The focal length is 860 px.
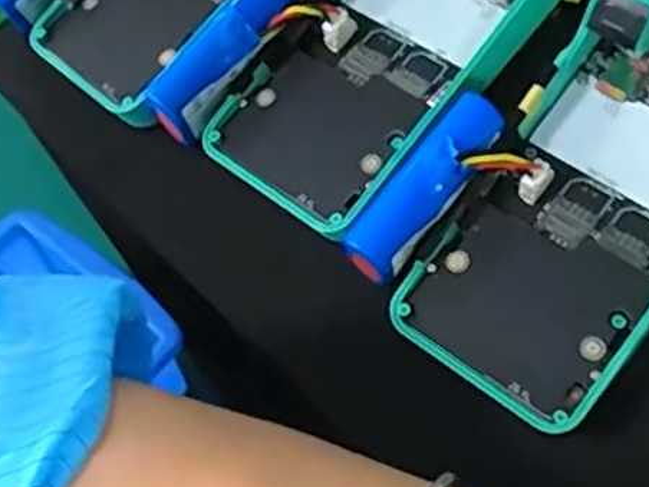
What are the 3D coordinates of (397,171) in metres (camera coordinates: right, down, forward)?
(0.026, -0.024, 0.291)

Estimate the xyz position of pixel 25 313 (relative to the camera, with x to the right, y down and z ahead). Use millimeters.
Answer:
(-72, 17, 212)

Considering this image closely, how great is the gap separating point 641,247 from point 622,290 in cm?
1.7

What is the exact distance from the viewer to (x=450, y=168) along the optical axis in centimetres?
28.1

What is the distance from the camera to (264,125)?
332 millimetres

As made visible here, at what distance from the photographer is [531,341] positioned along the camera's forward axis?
0.273 m

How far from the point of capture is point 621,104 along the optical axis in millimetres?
297

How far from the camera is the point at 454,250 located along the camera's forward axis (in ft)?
0.950

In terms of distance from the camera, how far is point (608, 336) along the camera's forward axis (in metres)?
0.267

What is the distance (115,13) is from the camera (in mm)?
383

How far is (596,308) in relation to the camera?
0.271 metres

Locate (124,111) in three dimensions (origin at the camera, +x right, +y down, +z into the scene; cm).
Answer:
(-7.8, -5.1, 34.4)

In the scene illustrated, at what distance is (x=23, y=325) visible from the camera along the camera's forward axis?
8.22 inches
